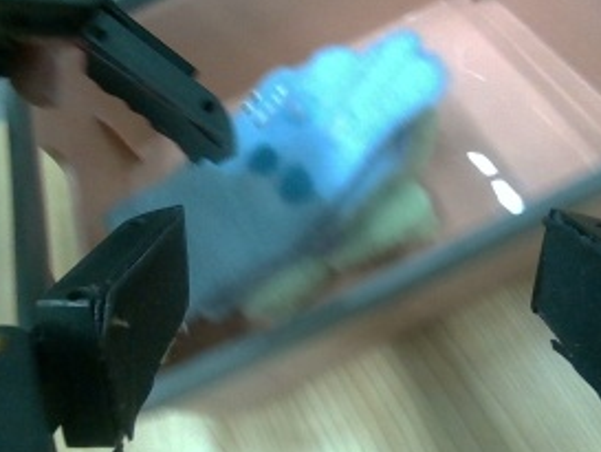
Please give distance of the spot at pixel 454,1 from the spot at pixel 511,31.
(A) 22 millimetres (B) 44 millimetres (C) 180 millimetres (D) 89 millimetres
B
Quick one: the spot at pixel 236,203 or the spot at pixel 553,287, which is farther out from the camera?
(A) the spot at pixel 236,203 (B) the spot at pixel 553,287
A
What's the distance from my viewpoint to the spot at pixel 566,128?
(A) 434 millimetres (B) 812 millimetres (C) 232 millimetres (D) 124 millimetres
C
Depth to the spot at pixel 454,1, please.
(A) 289 millimetres (B) 136 millimetres
A
